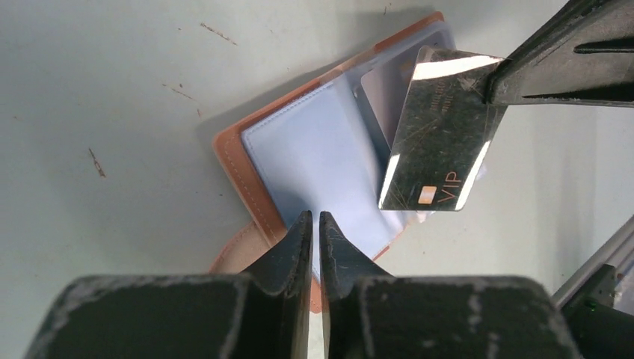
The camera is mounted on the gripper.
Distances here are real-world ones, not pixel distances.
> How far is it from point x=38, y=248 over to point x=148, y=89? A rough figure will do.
7 cm
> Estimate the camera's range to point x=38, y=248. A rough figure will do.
11 cm
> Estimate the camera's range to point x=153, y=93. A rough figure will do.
12 cm
